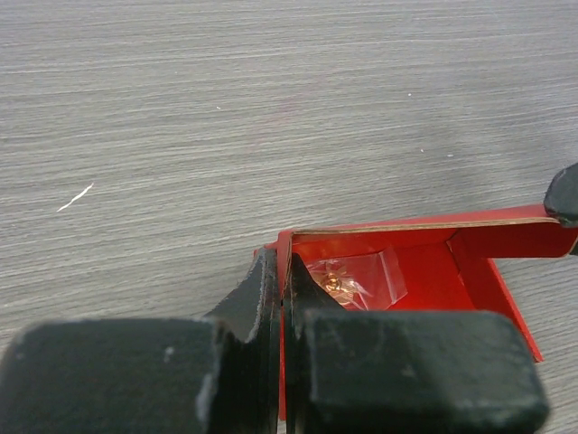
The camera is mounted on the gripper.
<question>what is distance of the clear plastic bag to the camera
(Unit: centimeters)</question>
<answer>Depth: 20.3 centimeters.</answer>
